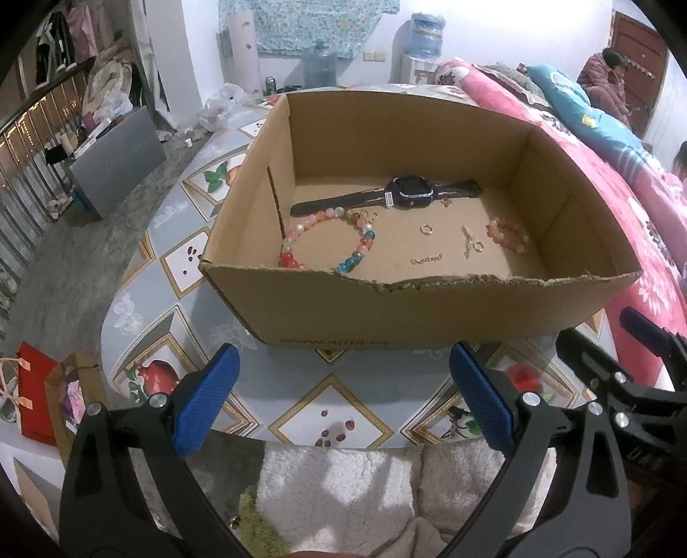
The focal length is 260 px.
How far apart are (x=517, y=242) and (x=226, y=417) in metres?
0.337

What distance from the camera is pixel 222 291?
0.120 meters

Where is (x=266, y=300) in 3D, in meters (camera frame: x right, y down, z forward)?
(-0.038, 0.013, 0.124)

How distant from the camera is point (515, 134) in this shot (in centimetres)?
23.9

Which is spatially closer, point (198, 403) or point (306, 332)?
point (198, 403)

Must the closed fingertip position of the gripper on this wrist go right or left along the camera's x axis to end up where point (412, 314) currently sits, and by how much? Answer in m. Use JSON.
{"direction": "right", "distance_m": 0.035}

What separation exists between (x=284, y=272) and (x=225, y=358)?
4.2cm

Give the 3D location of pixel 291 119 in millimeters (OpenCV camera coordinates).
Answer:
(-58, -165, 246)

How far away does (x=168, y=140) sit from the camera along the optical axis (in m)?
1.374

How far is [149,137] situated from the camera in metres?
1.030

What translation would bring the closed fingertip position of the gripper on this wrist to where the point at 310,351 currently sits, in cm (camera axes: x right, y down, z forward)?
(-2.6, 2.6, 6.7)

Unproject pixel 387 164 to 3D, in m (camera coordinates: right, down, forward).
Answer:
(0.051, -0.130, 0.295)

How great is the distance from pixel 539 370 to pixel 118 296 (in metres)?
0.437

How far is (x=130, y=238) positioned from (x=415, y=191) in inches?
47.77

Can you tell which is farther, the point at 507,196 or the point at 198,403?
the point at 507,196

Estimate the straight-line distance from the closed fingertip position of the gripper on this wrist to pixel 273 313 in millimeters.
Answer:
41

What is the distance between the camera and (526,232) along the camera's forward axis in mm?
266

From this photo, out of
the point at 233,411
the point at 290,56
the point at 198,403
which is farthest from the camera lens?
the point at 290,56

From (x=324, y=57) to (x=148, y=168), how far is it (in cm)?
146.0

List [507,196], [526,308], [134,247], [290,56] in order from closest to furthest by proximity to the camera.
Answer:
[526,308]
[507,196]
[134,247]
[290,56]

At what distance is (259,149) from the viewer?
164mm

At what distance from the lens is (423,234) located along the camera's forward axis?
26.2 centimetres

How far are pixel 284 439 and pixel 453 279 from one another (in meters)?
0.164

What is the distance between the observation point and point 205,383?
0.251 ft

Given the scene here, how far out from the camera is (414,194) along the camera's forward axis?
0.901ft

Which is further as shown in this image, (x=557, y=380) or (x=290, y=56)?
(x=290, y=56)

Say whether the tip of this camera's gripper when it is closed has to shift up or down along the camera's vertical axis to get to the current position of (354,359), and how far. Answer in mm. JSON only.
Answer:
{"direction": "down", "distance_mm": 31}
